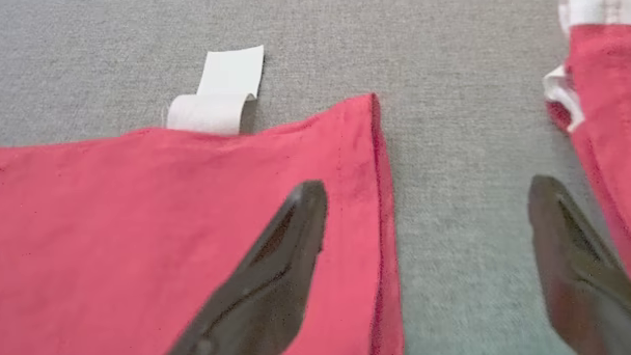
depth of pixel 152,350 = 6.3 inches
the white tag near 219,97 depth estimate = 8.1 inches
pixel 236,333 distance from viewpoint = 3.0 inches
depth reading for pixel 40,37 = 10.4 inches
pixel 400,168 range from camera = 7.2 inches
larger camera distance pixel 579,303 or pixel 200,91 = Pixel 200,91
